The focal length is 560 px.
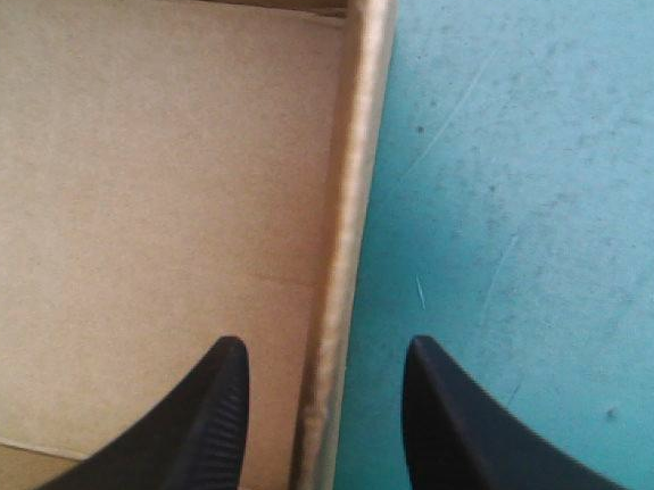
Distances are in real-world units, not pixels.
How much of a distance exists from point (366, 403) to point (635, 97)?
0.136m

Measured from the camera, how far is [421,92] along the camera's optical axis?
0.619ft

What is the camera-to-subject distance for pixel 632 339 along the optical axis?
19.2 centimetres

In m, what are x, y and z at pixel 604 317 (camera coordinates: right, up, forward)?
(0.093, -0.024, 0.192)

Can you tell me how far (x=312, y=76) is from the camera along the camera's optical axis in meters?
0.191

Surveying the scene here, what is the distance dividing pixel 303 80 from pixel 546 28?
80 millimetres

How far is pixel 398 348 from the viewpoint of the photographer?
20.2 centimetres

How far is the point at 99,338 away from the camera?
213 mm

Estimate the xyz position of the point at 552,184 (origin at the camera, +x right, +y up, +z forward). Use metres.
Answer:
(0.074, 0.020, 0.188)

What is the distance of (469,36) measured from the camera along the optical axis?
0.184 metres

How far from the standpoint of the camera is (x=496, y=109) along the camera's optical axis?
187mm

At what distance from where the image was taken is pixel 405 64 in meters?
0.188

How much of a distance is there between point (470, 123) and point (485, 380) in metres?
0.089

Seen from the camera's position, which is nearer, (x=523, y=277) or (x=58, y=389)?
(x=523, y=277)

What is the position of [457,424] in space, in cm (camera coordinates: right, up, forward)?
(1.9, -2.7, 8.5)

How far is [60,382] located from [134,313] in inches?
1.64

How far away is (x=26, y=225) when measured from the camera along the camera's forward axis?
0.688ft

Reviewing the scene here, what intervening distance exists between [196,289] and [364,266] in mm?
62

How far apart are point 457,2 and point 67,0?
135 mm

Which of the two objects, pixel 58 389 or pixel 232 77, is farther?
pixel 58 389

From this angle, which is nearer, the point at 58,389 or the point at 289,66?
the point at 289,66
